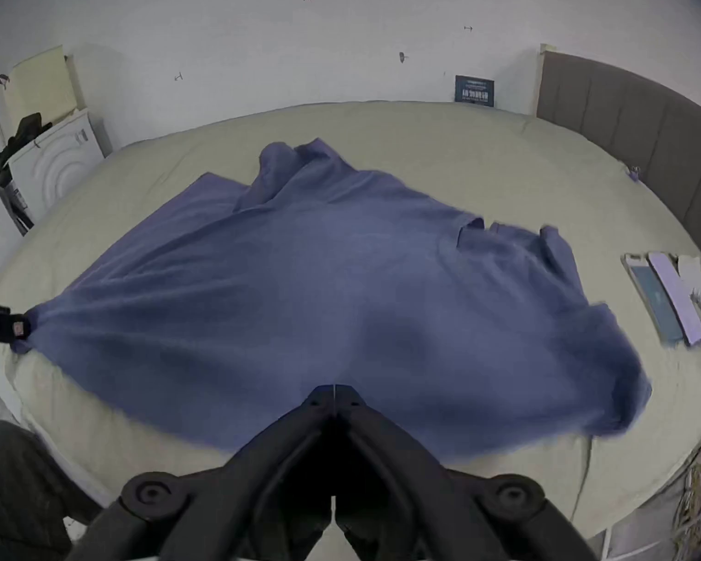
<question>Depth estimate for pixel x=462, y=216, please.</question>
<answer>Around 280 mm.</answer>
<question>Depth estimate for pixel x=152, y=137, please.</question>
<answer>Around 953 mm.</answer>
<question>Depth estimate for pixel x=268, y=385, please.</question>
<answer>Around 166 mm.</answer>
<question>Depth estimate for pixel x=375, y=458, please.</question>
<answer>Around 64 mm.</answer>
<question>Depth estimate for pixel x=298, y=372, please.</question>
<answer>Around 171 mm.</answer>
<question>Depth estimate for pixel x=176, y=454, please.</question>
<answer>Around 137 mm.</answer>
